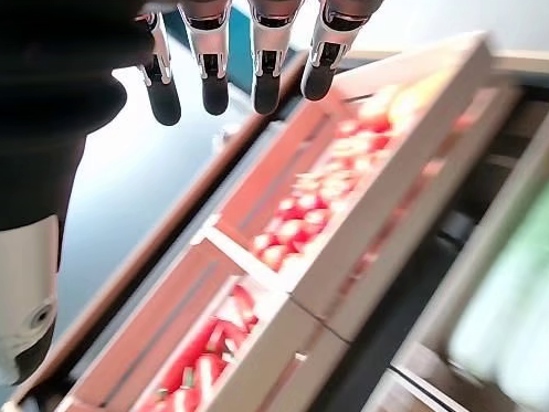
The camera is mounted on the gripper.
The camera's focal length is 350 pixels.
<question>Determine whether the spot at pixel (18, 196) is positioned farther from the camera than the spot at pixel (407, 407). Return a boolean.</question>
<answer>False</answer>
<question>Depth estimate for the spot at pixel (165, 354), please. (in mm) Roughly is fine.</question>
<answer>Around 721 millimetres</answer>
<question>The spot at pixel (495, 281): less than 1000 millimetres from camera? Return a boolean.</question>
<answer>True</answer>
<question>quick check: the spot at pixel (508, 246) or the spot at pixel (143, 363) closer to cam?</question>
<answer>The spot at pixel (508, 246)</answer>
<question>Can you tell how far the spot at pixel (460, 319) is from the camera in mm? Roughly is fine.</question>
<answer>Around 478 millimetres</answer>
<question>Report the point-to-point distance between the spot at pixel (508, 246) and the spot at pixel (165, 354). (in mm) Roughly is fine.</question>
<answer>Around 640 millimetres</answer>
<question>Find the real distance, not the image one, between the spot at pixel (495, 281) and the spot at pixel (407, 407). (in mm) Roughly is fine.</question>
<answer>Around 197 millimetres</answer>
